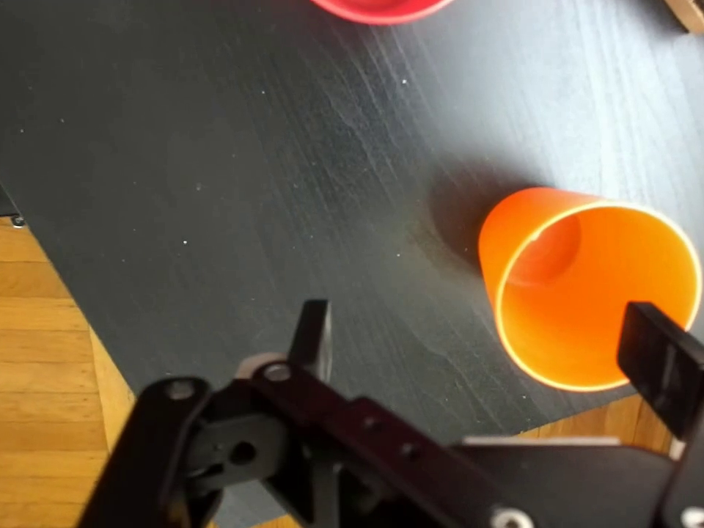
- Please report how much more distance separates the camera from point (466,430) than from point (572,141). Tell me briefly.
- Subtracting the depth of point (572,141) from that of point (466,430) gives 5.3 cm.
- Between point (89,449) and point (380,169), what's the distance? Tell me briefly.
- Point (89,449) and point (380,169) are 82.8 cm apart.
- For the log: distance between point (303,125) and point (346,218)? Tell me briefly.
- Going straight from point (303,125) to point (346,218) covers 5.1 cm.
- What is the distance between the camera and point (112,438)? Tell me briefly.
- Point (112,438) is at a depth of 87.7 cm.
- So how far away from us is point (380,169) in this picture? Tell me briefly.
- In this image, the depth of point (380,169) is roughly 26.9 cm.
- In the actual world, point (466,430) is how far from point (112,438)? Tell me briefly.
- The vector from point (466,430) to point (112,438) has a length of 74.0 cm.
